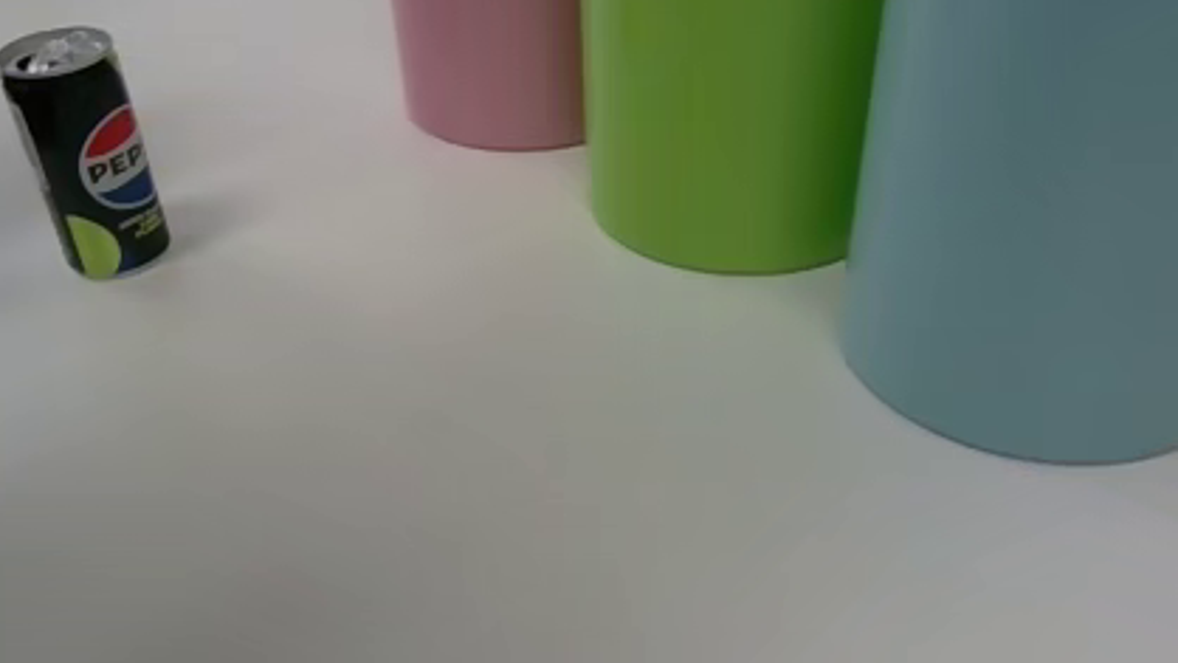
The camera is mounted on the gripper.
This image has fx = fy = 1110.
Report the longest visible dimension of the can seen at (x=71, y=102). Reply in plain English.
10.6 centimetres end to end.
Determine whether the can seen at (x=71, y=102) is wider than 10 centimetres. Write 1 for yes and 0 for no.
0
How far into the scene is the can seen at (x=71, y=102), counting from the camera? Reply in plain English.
The can seen at (x=71, y=102) sits about 46.5 centimetres away.
